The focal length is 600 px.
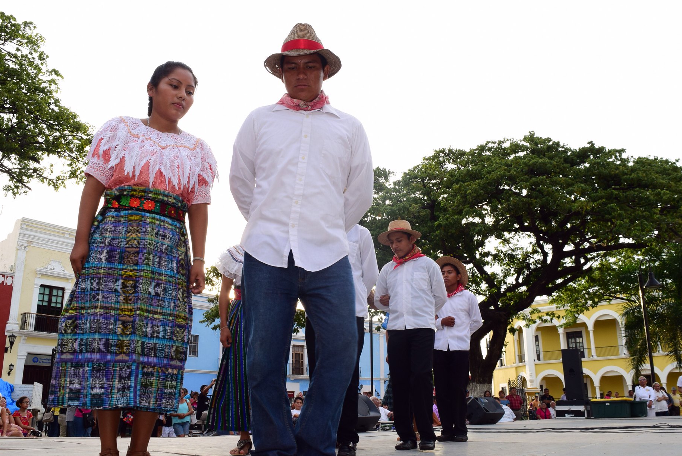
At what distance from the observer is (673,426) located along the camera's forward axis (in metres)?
7.28

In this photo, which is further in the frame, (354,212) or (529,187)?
(529,187)

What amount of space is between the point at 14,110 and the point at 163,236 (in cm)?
1246

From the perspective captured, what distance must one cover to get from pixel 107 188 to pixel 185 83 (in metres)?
0.68

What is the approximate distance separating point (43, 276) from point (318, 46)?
29.1 m

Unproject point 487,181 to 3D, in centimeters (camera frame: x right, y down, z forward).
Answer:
(491, -155, 2022)

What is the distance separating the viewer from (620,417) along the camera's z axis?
14002 mm

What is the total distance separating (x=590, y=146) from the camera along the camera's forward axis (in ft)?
68.3

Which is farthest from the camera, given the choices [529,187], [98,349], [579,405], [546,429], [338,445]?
[529,187]

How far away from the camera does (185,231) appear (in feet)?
9.52

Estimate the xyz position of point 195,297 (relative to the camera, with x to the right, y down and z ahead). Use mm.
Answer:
(-8515, 4080, 35156)

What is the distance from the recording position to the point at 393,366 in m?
5.11

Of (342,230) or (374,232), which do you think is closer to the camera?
(342,230)

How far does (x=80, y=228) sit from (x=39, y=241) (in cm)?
2872

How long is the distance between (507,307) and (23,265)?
70.2ft

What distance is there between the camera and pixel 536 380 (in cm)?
4770

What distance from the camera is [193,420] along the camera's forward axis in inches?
640

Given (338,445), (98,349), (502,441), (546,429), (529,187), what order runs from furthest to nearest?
(529,187) → (546,429) → (502,441) → (338,445) → (98,349)

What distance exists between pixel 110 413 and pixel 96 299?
1.58ft

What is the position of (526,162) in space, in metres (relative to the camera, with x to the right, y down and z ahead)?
(6.24, -2.21, 20.32)

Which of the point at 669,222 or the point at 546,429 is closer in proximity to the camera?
the point at 546,429

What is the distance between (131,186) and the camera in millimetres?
2718

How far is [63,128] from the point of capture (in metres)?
13.8
